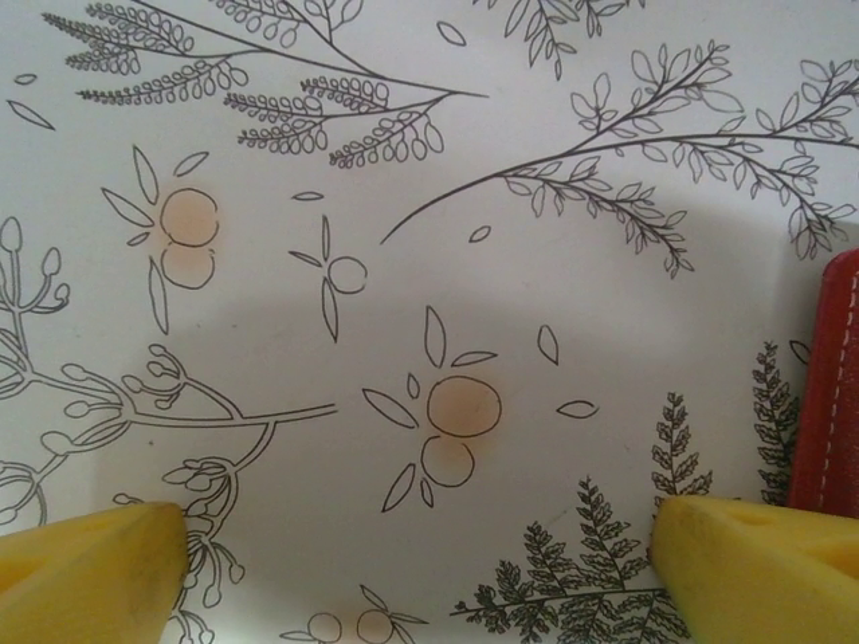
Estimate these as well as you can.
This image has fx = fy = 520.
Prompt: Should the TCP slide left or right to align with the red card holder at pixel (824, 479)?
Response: Confirmed: right.

